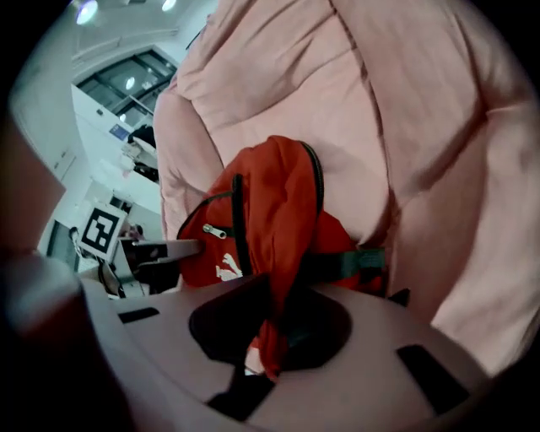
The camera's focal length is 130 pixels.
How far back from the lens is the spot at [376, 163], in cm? approx. 12.4 cm
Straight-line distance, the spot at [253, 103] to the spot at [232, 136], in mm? approx. 82 mm
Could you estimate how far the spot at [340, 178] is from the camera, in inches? approx. 6.4 in
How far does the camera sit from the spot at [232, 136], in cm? approx. 23.8 cm
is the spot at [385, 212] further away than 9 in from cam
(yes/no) no
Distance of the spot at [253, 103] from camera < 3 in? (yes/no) no
